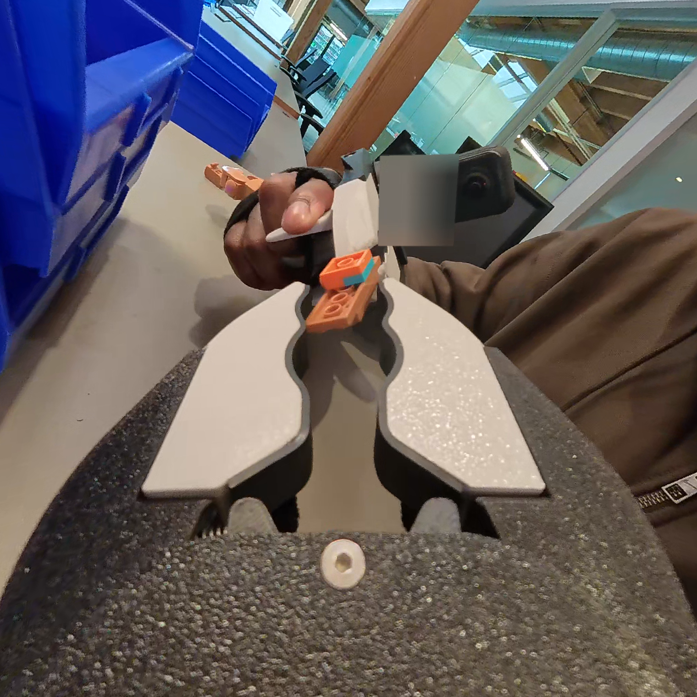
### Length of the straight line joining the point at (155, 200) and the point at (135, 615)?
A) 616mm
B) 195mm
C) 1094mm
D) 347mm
D

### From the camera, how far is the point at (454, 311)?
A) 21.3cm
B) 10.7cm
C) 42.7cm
C

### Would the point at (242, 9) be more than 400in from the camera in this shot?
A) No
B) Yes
A

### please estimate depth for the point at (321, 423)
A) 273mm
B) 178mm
A

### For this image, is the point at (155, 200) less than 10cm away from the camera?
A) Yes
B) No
B

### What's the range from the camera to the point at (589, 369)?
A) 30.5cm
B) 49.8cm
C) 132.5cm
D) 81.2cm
A

